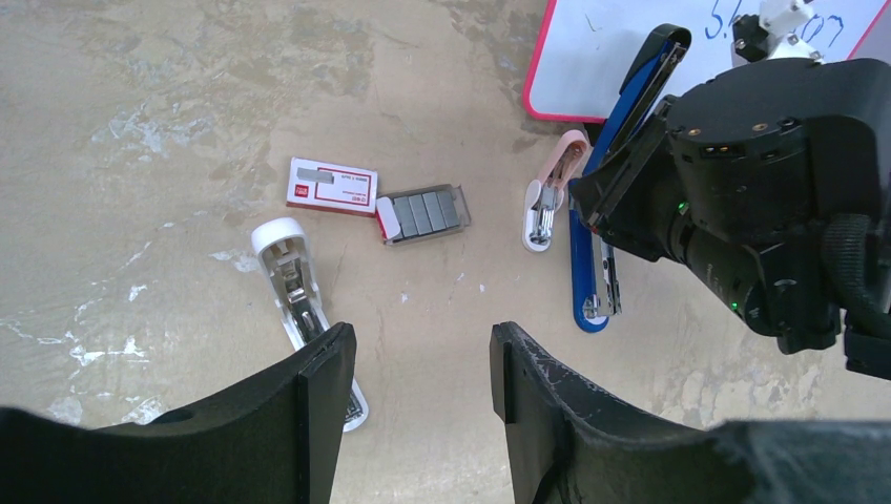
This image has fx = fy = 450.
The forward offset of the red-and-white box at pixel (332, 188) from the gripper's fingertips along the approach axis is 198 mm.
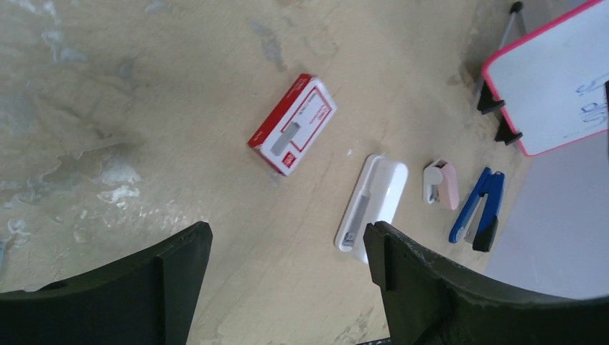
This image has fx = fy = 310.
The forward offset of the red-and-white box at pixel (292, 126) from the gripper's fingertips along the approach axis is 93 mm.
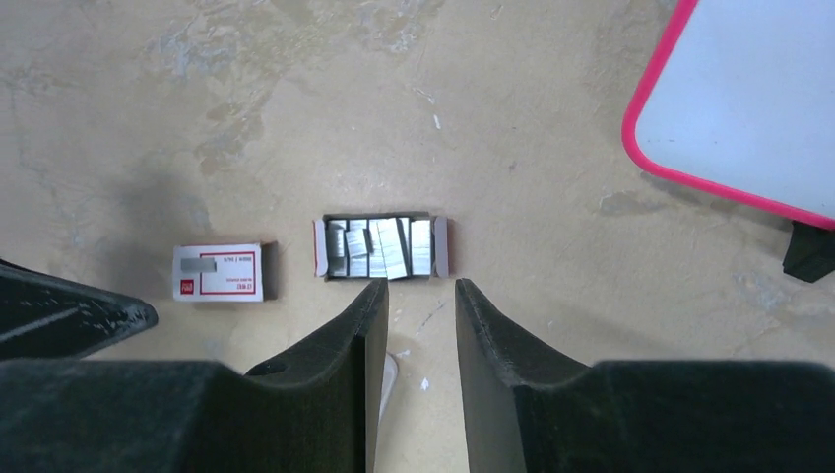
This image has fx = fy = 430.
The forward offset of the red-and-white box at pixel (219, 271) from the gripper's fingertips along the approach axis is 75 mm.
